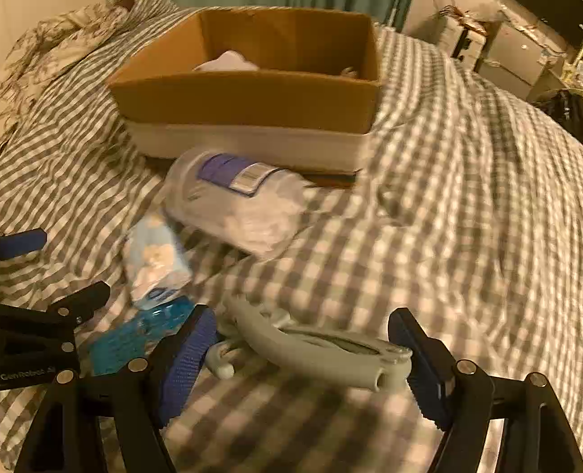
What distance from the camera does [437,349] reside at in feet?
0.256

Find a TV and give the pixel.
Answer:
(550, 2)

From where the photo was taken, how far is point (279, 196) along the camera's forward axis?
169 millimetres

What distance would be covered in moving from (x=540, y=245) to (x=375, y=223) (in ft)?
0.714

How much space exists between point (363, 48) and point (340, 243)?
0.779 ft

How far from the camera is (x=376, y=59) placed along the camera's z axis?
16.9 cm

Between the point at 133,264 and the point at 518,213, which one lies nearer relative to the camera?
the point at 133,264

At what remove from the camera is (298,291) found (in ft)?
0.541

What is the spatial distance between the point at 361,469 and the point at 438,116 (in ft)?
1.181

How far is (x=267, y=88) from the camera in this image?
0.517ft

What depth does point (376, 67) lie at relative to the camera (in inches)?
6.42

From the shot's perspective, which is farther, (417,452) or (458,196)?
(458,196)

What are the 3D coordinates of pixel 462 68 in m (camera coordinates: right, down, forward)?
(0.333, -0.334, 0.400)

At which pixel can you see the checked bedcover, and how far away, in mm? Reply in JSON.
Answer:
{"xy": [483, 186], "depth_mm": 253}

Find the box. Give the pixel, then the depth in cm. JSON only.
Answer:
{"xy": [253, 83], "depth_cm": 15.6}

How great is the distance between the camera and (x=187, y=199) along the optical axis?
0.169 m

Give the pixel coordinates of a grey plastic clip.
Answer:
[325, 350]

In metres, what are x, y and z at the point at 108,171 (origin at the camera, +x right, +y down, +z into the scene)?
(-0.195, -0.069, 0.246)

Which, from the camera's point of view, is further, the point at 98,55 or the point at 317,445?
the point at 98,55

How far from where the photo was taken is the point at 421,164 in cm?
25.9
